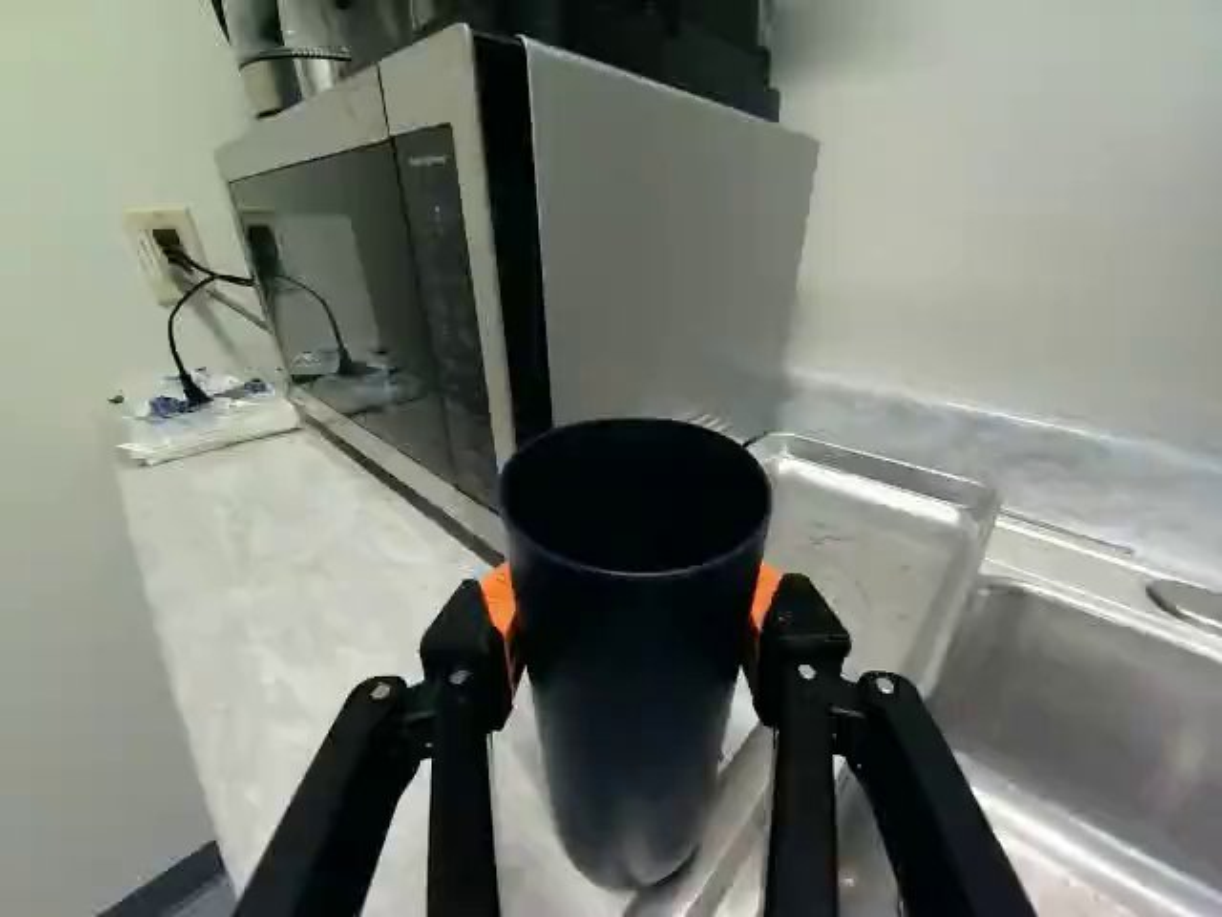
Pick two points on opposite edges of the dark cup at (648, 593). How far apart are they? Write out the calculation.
Actual size ≈ 15.6 cm
Edge pixels: (625, 420), (684, 860)
Apparent size = √((684 - 625)² + (860 - 420)²) = 444 px
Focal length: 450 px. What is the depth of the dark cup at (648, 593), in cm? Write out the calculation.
Depth = focal length · actual size / apparent size = 450 · 15.6 / 444 = 15.8 cm
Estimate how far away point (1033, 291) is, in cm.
40.7
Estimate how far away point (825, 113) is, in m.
0.460
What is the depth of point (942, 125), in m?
0.406
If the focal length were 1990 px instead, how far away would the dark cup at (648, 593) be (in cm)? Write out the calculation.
Depth = focal length · actual size / apparent size = 1990 · 15.6 / 444 = 69.9 cm
